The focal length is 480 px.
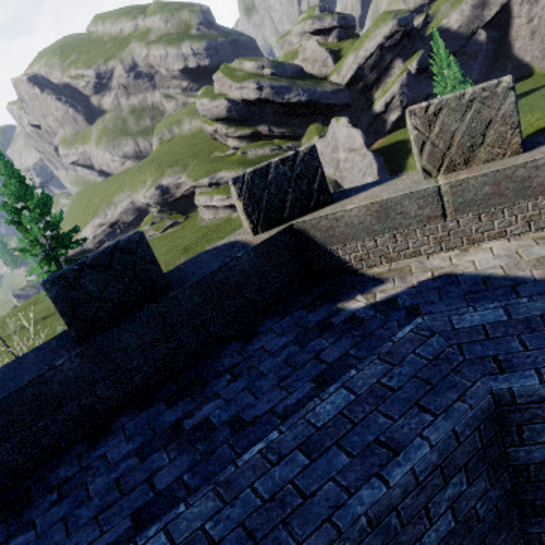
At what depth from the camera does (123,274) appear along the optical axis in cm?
615

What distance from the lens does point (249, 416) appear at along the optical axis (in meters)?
5.35

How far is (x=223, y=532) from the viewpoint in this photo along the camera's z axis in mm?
2916

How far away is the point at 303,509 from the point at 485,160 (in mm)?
5473

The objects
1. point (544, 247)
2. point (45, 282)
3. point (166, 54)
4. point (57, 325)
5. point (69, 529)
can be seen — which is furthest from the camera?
point (166, 54)

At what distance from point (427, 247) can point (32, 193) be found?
32.8m

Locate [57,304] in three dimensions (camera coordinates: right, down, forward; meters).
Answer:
(-2.60, 0.38, 5.80)

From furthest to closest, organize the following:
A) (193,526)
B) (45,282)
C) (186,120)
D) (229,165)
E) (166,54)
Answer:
(166,54) → (186,120) → (229,165) → (45,282) → (193,526)

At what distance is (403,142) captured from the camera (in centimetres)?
5721

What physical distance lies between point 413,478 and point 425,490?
6.6 inches

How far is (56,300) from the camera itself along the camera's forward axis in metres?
5.78

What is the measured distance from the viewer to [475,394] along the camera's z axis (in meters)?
3.16

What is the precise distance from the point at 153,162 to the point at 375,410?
6647cm

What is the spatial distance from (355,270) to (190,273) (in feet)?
8.25

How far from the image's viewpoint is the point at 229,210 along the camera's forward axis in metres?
56.2

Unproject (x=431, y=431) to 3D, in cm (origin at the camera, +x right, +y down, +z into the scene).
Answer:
(99, 99, 302)

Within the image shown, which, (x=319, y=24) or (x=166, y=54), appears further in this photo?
(x=166, y=54)

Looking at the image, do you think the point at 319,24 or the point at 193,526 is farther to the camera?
the point at 319,24

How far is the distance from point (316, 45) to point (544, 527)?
215 ft

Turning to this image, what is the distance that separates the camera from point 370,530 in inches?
109

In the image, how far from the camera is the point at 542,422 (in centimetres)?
322

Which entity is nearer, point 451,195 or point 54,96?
point 451,195

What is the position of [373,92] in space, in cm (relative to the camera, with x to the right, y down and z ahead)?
(1281, -2304, 6025)
